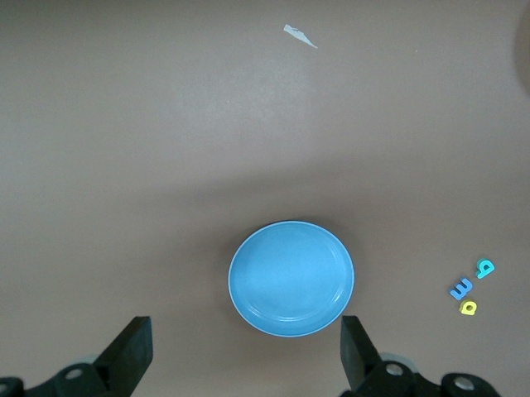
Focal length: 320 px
Query: What is the lateral distance, with direction, from the gripper tips to the blue plate at (291, 279)?
Result: 4.8 cm right
Query: how far ahead of the gripper tips is the blue plate at (291, 279) along its axis
Result: Approx. 35.2 cm
